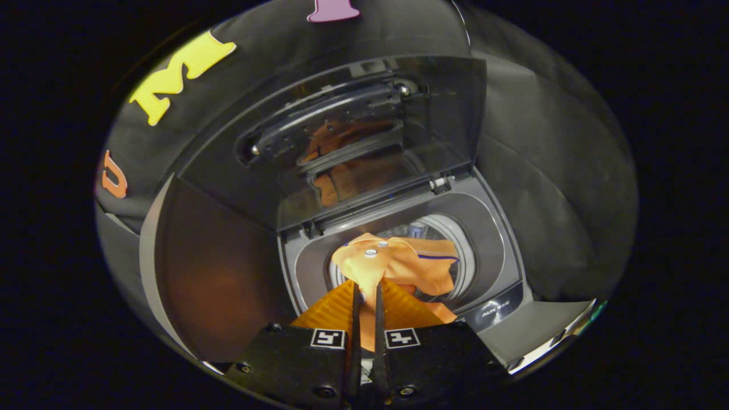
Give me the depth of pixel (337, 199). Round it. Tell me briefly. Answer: From the viewpoint of this photo, pixel (337, 199) is 24 centimetres away.
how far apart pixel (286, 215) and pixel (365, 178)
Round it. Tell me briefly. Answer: The distance from pixel (286, 215) to pixel (365, 178) is 13 centimetres.
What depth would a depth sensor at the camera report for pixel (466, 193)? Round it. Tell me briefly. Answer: From the viewpoint of this photo, pixel (466, 193) is 25 centimetres away.
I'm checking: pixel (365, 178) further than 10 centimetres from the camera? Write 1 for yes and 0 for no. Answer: 1
